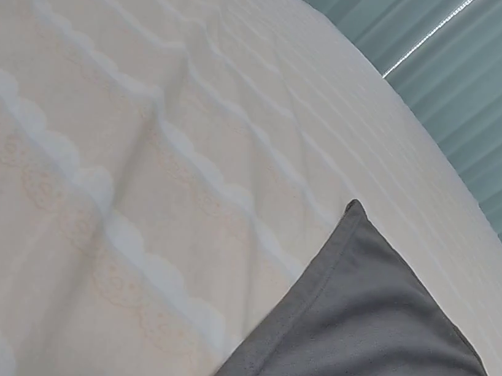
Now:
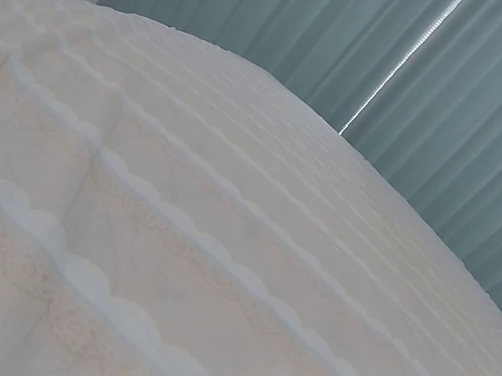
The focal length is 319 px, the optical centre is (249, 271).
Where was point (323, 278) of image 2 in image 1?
[384, 169]
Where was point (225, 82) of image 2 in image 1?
[308, 32]
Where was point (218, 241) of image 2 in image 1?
[341, 137]
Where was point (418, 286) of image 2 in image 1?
[437, 197]
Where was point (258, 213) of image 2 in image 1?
[352, 129]
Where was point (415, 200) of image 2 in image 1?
[444, 145]
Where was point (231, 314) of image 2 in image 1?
[353, 168]
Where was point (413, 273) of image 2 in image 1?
[434, 189]
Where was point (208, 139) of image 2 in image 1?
[319, 81]
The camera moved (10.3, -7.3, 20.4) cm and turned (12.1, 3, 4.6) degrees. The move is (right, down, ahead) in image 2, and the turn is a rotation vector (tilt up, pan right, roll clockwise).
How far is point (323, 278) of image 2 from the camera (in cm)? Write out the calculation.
In image 1: (384, 169)
Lens distortion: too large to triangulate
Depth by eye ~ 25.2 cm
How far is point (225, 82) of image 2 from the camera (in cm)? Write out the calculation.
In image 1: (308, 32)
Lens distortion: too large to triangulate
Depth by eye ~ 51.2 cm
